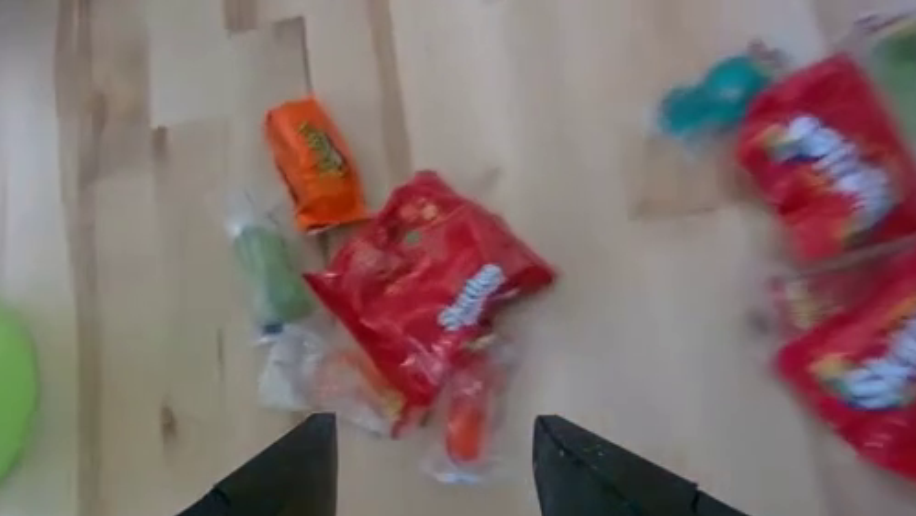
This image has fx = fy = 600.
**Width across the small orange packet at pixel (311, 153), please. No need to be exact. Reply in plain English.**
Around 3 centimeters, I'd say.

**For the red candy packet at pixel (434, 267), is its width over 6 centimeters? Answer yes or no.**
yes

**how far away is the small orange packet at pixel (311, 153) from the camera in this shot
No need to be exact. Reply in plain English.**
Approximately 27 centimeters.

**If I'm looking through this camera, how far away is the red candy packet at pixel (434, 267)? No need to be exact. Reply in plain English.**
I'd estimate 24 centimeters.

